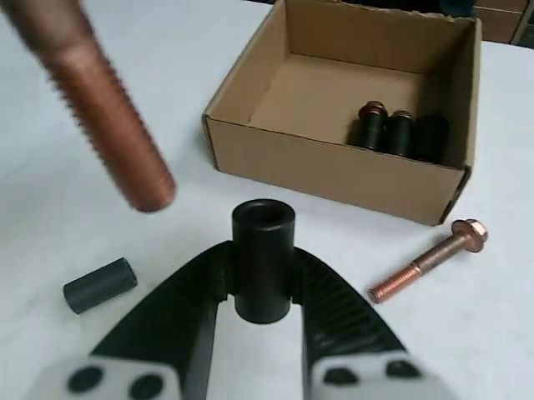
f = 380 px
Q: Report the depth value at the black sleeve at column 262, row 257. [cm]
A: 11.6cm.
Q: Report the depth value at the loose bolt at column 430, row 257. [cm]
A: 20.9cm.
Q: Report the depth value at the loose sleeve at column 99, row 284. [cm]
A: 20.0cm.
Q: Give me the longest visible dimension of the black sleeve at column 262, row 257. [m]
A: 0.042m.
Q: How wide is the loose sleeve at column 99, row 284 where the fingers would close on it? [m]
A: 0.017m.
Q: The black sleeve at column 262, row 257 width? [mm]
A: 18mm.
